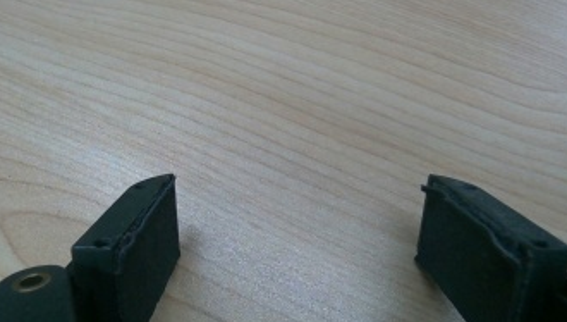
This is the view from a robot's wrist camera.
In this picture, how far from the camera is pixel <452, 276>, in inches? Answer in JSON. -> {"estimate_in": 3.1}
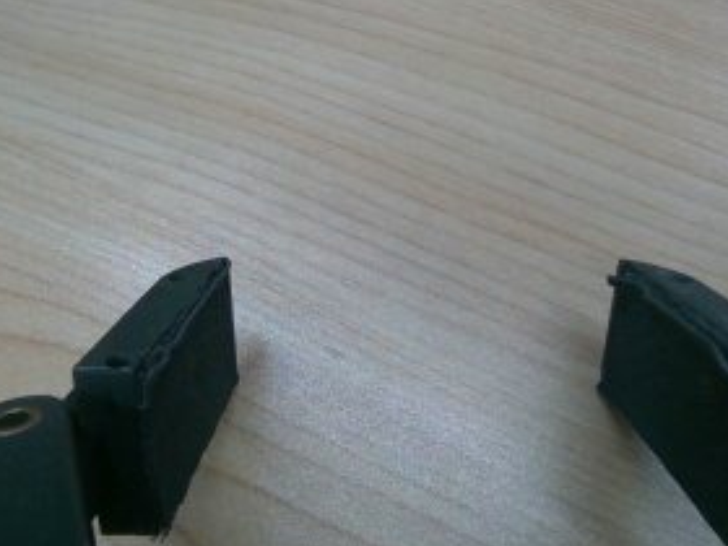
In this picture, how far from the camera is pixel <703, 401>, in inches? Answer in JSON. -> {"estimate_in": 2.7}
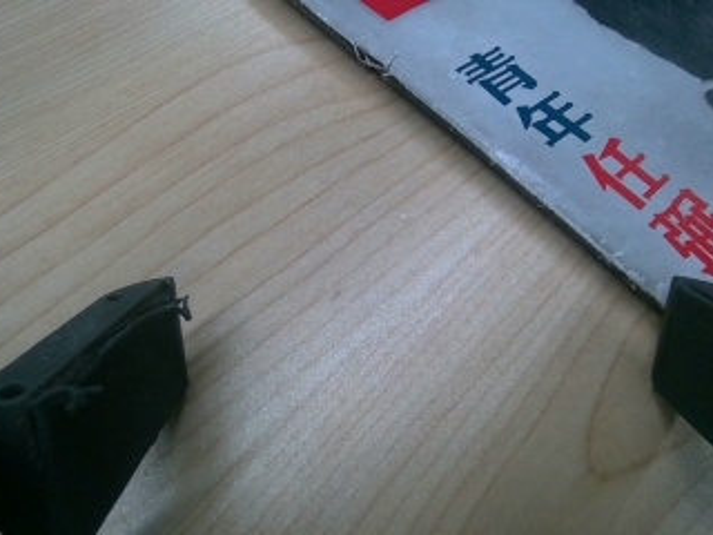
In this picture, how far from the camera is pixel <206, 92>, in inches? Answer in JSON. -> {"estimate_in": 5.1}
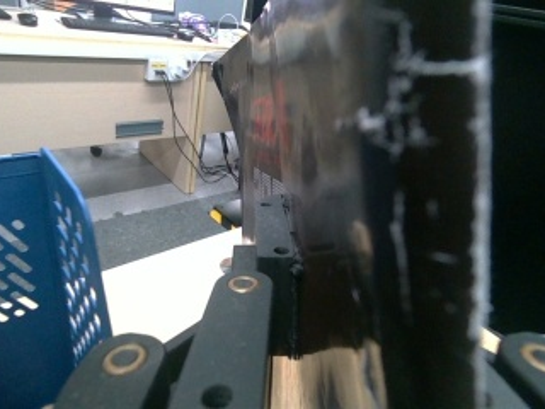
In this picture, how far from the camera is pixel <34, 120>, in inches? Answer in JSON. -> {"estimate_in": 50.8}
